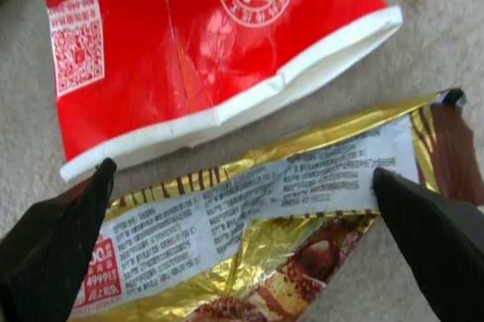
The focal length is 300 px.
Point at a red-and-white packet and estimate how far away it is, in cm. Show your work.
Position in the image: (203, 53)
Opposite edges: (54, 72), (380, 44)
Apparent size = sqrt((380 - 54)**2 + (72 - 44)**2) = 327 px
Physical size ~ 16.6 cm
Depth = focal length * physical size / apparent size = 300 * 16.6 / 327 = 15.2 cm
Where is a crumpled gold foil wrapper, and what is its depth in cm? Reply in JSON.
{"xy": [221, 248], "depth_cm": 14.2}
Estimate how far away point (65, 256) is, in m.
0.089
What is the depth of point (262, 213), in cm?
14.0
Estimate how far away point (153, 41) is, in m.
0.154
